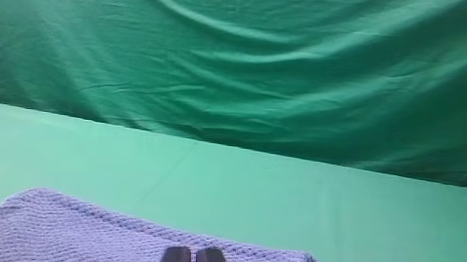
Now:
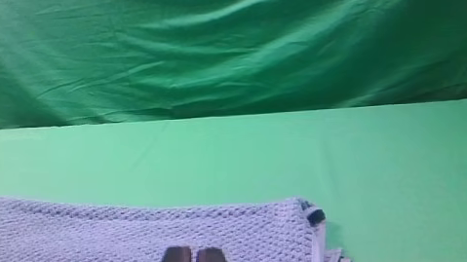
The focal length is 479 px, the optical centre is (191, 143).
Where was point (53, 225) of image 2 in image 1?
[87, 225]
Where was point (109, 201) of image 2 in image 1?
[135, 210]
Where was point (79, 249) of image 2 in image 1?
[110, 255]
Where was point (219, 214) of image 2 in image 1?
[234, 250]
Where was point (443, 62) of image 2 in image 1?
[456, 151]
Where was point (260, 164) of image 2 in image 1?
[275, 207]
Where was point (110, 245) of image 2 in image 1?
[137, 258]
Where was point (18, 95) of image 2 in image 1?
[62, 84]
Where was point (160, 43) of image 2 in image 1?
[205, 70]
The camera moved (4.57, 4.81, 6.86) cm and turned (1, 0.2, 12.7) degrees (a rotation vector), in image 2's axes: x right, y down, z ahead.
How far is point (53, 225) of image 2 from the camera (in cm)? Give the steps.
Same point in image 1: (87, 225)
Lens distortion: small
With the camera's turn undone = (87, 225) rotated by (-1, -0.2, -12.7) degrees = (106, 255)
Shift in x = 106 - 53 = 53 px
Pixels from centre = 106 - 191 = -85 px
Depth = (focal length × move right - pixels from centre × move ahead) / shift = (479 × 4.57 - (-85) × 6.86) / 53 = (2189.03 - (-583.1)) / 53 = 2772.13 / 53 = 52.3 cm
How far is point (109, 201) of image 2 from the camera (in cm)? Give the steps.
Same point in image 1: (135, 210)
Lens distortion: small
With the camera's turn undone = (135, 210) rotated by (-1, -0.2, -12.7) degrees = (150, 229)
Shift in x = 150 - 109 = 41 px
Pixels from centre = 150 - 191 = -41 px
Depth = (focal length × move right - pixels from centre × move ahead) / shift = (479 × 4.57 - (-41) × 6.86) / 41 = (2189.03 - (-281.26)) / 41 = 2470.29 / 41 = 60.3 cm
